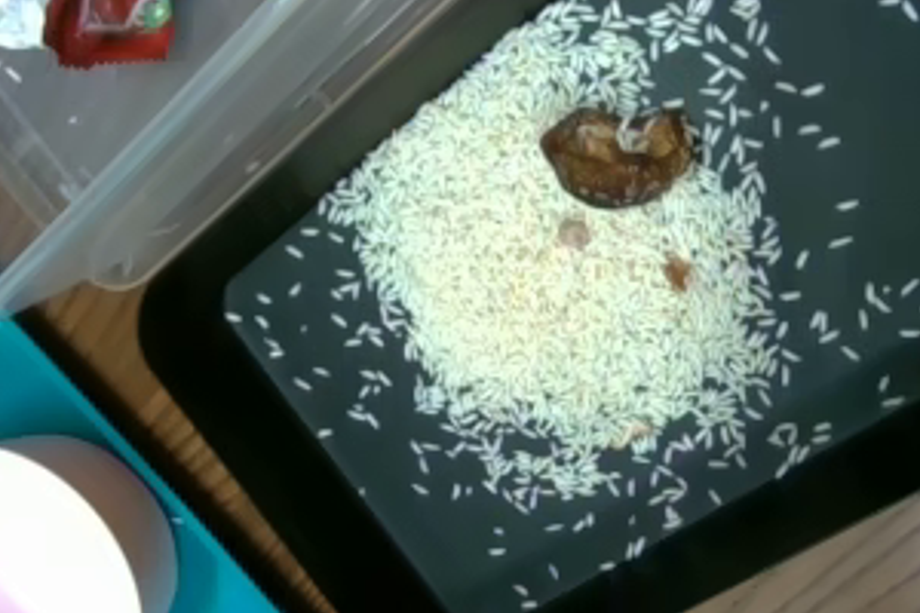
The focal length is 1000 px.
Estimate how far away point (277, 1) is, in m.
0.223
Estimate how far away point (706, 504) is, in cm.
34.0
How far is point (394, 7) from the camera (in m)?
0.310
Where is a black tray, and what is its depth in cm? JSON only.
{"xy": [483, 593], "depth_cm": 37.6}
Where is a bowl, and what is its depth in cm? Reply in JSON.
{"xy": [29, 540], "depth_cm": 41.2}
